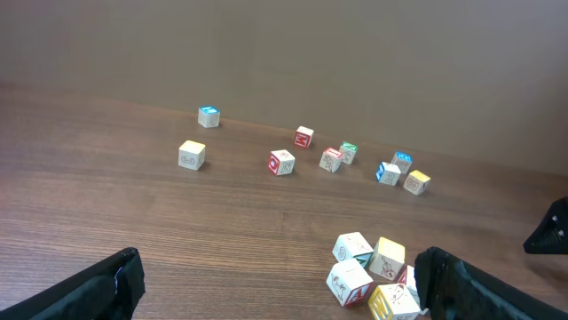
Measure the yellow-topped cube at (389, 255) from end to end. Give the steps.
True size ≈ 4.0 cm
Edge pixels: (380, 275), (395, 243)
Apparent size = √((395 − 380)² + (275 − 243)²) = 35 px
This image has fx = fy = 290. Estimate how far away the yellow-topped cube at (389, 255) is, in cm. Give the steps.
Distance = focal length × true size / apparent size = 290 × 4.0 / 35 = 33.1 cm
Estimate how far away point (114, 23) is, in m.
0.512
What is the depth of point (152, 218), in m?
0.325
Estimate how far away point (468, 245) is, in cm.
41.7
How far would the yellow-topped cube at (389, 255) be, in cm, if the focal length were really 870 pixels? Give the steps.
Distance = focal length × true size / apparent size = 870 × 4.0 / 35 = 99.4 cm
